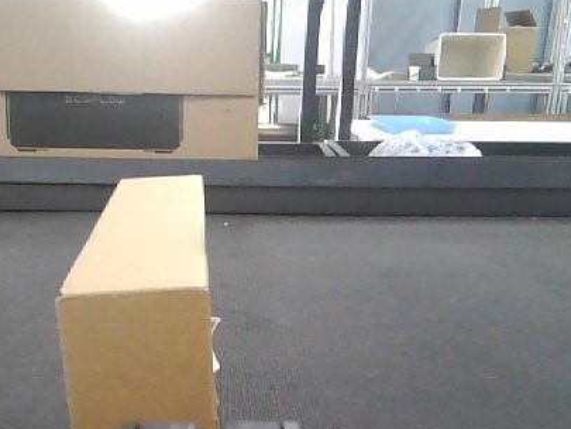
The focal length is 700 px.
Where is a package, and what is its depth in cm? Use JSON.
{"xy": [140, 343], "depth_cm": 28.6}
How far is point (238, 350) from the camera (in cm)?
55.9
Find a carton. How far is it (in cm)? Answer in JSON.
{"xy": [93, 98], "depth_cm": 97.5}
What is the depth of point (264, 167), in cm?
97.2
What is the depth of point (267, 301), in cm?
66.7
